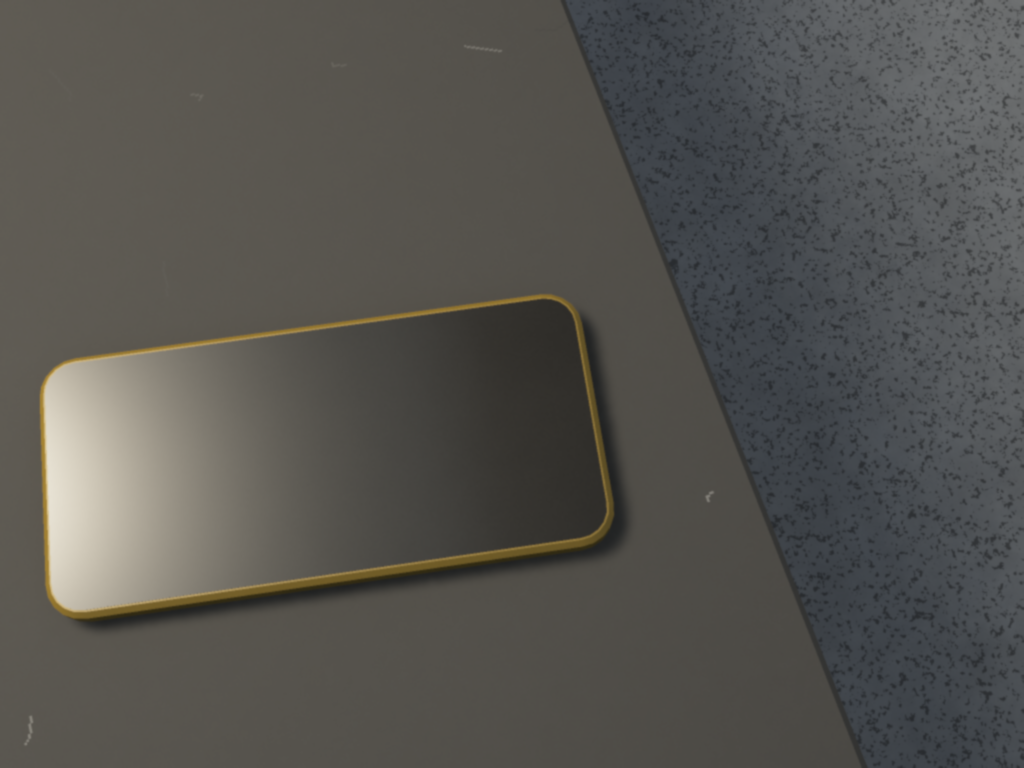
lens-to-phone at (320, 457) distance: 36.4 cm
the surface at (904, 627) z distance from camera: 95.7 cm
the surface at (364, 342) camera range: 37.5 cm
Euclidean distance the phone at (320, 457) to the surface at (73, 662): 8.4 cm
